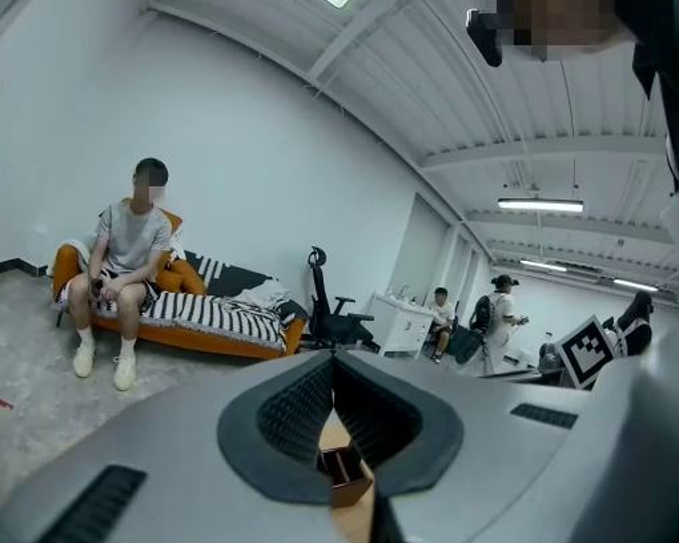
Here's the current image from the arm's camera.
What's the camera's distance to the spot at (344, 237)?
7.6 feet
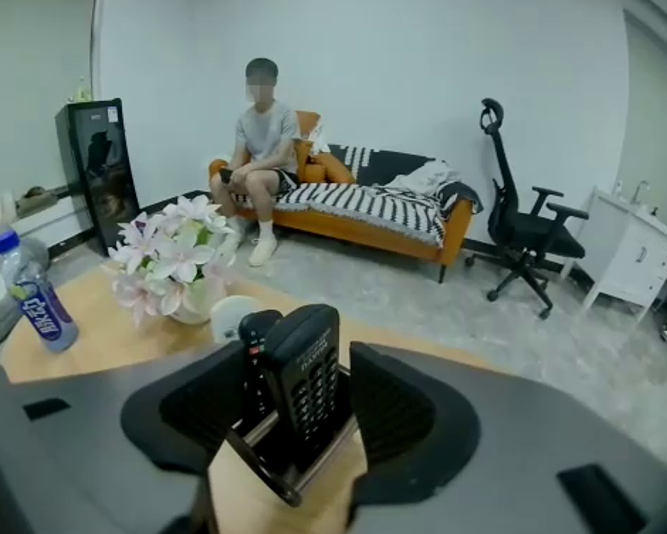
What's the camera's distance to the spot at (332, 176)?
4.8 feet
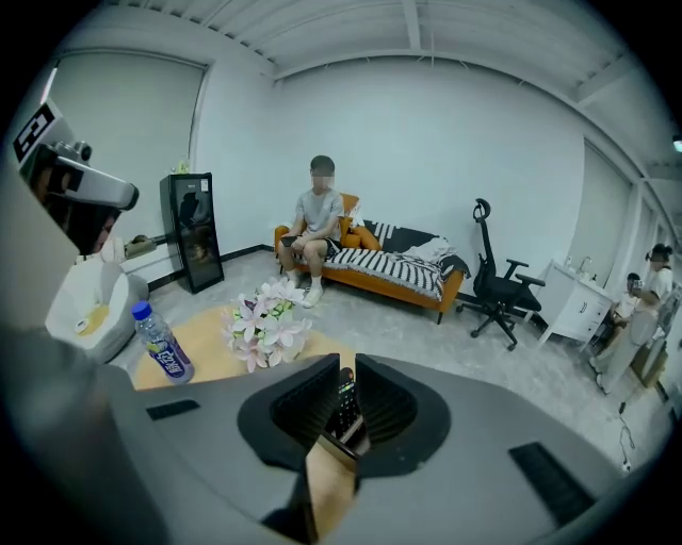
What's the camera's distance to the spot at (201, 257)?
3.9 feet
